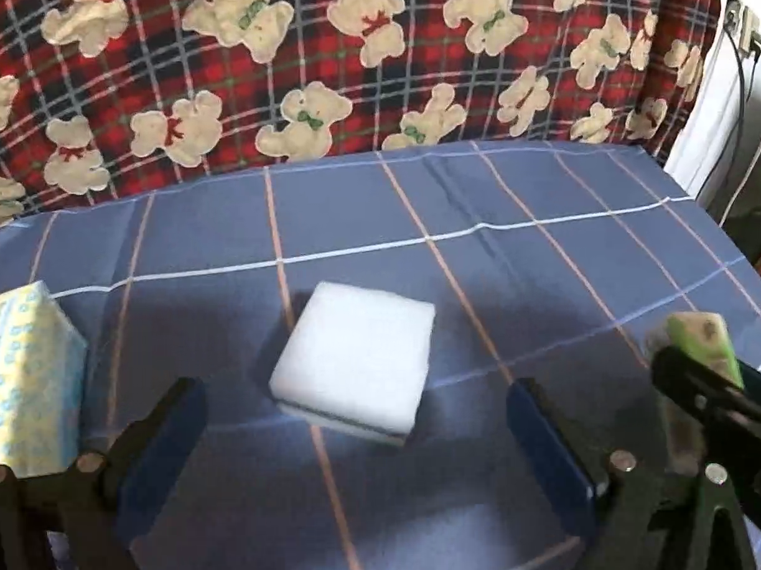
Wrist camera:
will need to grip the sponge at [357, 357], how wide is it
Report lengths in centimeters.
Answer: about 5.5 cm
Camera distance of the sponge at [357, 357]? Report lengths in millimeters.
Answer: about 140 mm
